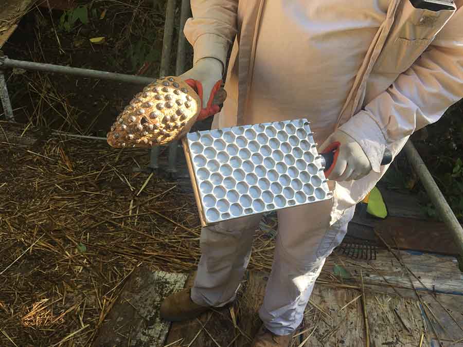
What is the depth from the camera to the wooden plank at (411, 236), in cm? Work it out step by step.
Edge pixels: (375, 230), (454, 239)
Physical size across the view ≈ 34.7 cm
Apparent size = √((454 − 375)² + (239 − 230)²) = 80 px
Focal length ≈ 440 px
Distance from the camera = focal length × physical size / apparent size = 440 × 34.7 / 80 = 190.9 cm
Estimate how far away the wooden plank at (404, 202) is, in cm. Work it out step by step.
Edge pixels: (378, 185), (429, 216)
Physical size across the view ≈ 28.2 cm
Apparent size = √((429 − 378)² + (216 − 185)²) = 60 px
Distance from the camera = focal length × physical size / apparent size = 440 × 28.2 / 60 = 206.8 cm
